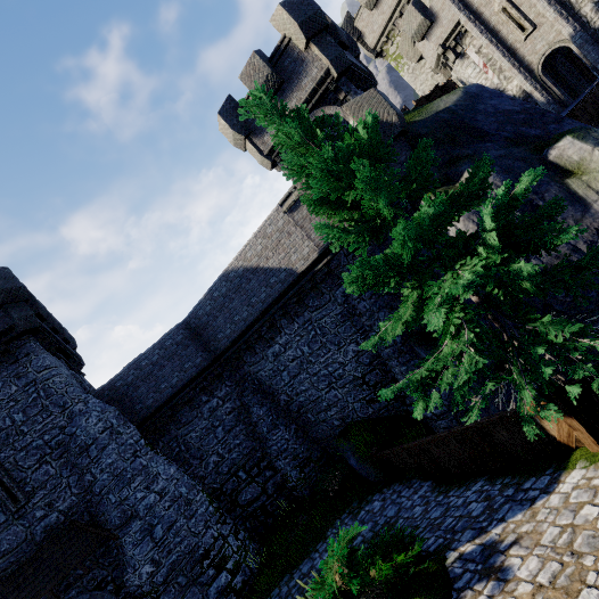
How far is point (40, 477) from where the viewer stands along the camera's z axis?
1414cm

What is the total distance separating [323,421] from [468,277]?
13106 mm

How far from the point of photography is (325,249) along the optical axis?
14034 mm

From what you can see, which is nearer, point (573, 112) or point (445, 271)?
point (445, 271)

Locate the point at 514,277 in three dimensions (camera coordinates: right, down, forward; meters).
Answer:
(3.57, -0.36, 6.14)

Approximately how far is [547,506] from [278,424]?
1318 cm

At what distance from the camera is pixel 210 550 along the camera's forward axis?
14.3 metres

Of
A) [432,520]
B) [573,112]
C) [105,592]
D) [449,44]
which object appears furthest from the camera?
[449,44]

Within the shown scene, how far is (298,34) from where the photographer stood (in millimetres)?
15494

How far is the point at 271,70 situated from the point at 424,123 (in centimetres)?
726

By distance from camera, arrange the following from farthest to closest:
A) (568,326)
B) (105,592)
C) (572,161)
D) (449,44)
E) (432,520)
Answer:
(449,44), (105,592), (572,161), (432,520), (568,326)

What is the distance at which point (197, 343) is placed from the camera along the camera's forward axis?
60.8 ft

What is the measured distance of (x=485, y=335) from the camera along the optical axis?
6904mm

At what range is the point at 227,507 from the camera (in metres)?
17.9

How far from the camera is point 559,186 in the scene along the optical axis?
10981mm

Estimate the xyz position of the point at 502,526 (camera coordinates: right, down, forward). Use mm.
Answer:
(3518, 3947, 6332)

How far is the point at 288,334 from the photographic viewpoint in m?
16.7

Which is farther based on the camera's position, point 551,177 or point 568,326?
point 551,177

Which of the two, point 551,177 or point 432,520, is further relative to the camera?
point 551,177

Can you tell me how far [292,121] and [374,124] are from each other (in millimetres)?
1963

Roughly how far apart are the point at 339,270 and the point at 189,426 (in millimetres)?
11068

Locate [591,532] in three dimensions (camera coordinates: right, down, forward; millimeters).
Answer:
(3938, 3150, 4953)

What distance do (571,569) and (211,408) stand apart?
1619 cm
